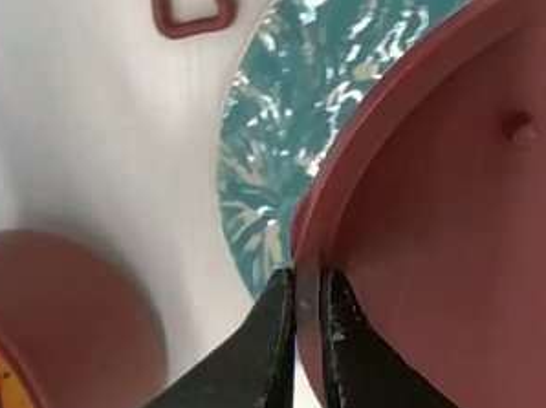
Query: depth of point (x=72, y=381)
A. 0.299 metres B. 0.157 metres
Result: A
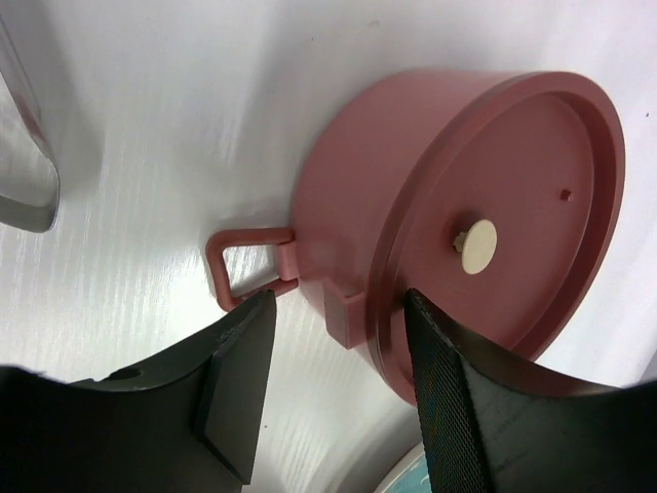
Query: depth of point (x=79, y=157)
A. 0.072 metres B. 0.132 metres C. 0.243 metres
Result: B
